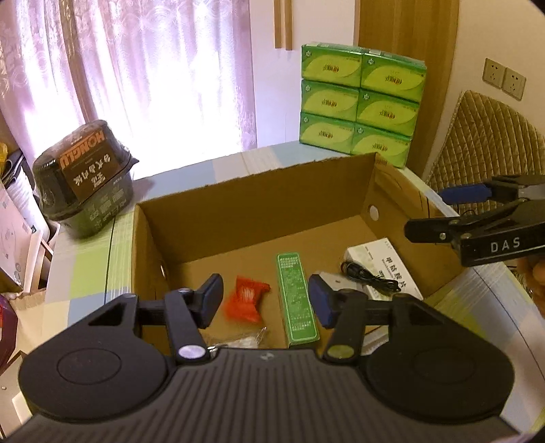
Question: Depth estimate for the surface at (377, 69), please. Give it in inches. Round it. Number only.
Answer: 16

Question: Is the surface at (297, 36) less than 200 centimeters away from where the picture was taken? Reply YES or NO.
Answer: YES

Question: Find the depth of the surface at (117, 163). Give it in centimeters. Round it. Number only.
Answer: 39

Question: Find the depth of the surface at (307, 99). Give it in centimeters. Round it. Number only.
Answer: 53

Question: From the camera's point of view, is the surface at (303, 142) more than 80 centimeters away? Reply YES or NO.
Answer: NO

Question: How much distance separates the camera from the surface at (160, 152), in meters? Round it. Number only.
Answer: 1.34

